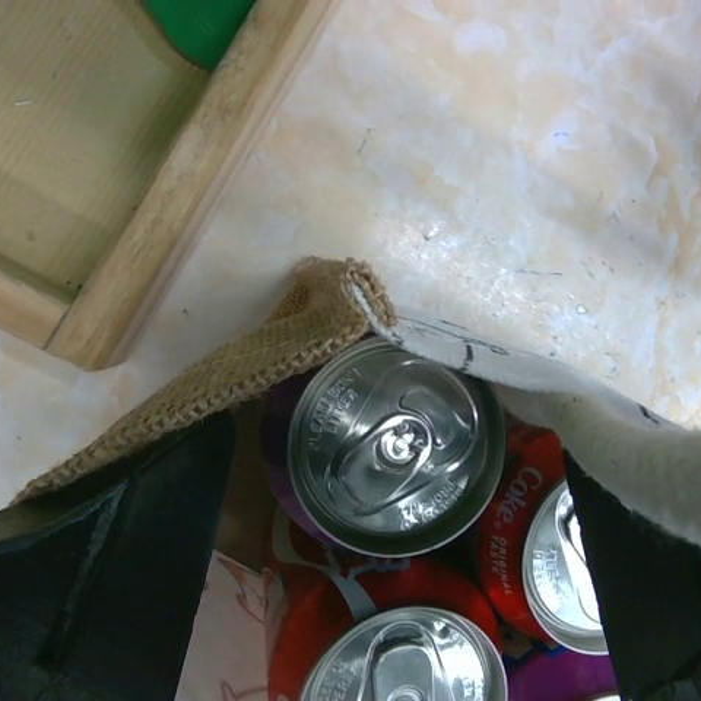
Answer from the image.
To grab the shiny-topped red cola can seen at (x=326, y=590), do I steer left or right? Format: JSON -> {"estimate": "left"}
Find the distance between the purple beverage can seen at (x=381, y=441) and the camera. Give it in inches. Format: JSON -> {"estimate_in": 5.4}
